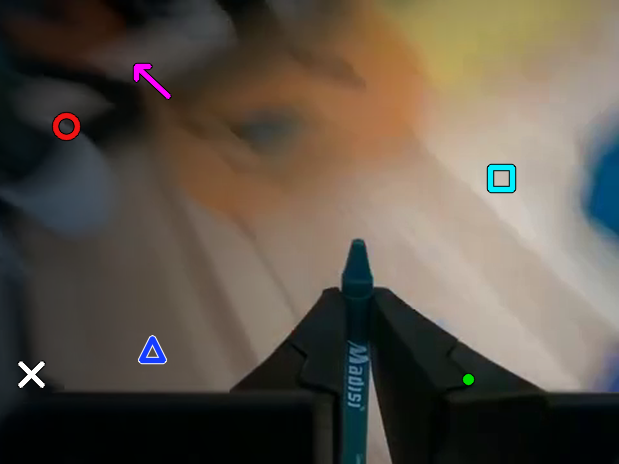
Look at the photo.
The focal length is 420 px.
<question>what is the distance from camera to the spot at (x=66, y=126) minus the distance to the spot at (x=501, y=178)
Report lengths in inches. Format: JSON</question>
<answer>{"result_in": 2.4}</answer>
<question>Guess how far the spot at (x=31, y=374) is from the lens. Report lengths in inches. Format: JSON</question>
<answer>{"result_in": 14.6}</answer>
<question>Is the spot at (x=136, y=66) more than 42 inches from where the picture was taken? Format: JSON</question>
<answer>{"result": false}</answer>
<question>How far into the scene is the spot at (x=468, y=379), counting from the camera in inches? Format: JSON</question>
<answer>{"result_in": 2.4}</answer>
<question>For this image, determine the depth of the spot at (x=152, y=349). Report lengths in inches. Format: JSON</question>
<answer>{"result_in": 14.0}</answer>
